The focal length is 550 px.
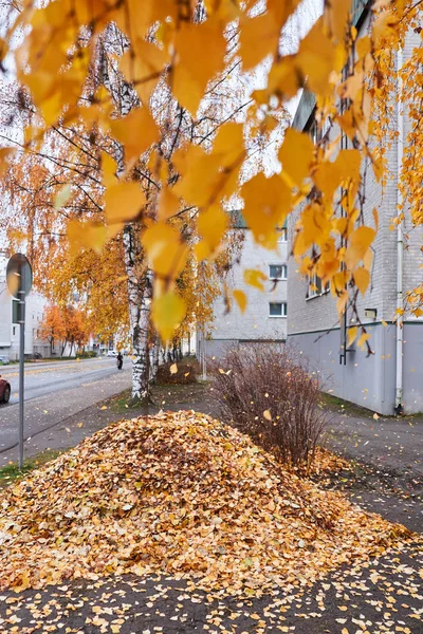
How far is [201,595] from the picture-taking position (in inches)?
125

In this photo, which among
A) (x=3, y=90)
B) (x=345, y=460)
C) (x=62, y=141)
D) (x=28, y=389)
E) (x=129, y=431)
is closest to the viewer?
(x=129, y=431)

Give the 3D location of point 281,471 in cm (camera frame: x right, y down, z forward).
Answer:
(63, 139, 494)

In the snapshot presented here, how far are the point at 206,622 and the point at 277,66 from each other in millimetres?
2826

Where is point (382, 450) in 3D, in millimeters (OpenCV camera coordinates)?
(2309, 1809, 7441)

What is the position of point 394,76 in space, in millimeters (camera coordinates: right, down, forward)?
(1707, -2239, 5121)

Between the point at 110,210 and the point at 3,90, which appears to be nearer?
the point at 110,210

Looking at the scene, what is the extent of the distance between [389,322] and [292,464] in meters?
5.95

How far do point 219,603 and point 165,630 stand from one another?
0.38 meters

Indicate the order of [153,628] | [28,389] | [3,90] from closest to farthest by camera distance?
[153,628]
[3,90]
[28,389]

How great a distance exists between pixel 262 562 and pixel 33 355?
202 feet

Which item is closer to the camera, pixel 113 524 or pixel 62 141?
pixel 113 524

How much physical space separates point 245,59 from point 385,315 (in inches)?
412

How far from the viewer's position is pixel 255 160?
1156 centimetres

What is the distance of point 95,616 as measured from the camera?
2.93m

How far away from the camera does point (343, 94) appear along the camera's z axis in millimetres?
1335

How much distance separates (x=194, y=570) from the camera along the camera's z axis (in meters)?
3.46

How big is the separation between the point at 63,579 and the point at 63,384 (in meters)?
18.8

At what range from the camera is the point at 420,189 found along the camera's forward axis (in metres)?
5.29

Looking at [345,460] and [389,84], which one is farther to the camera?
[345,460]

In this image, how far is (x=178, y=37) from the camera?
3.13ft

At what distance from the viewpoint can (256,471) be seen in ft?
15.3

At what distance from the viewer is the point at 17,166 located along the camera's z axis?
1301cm
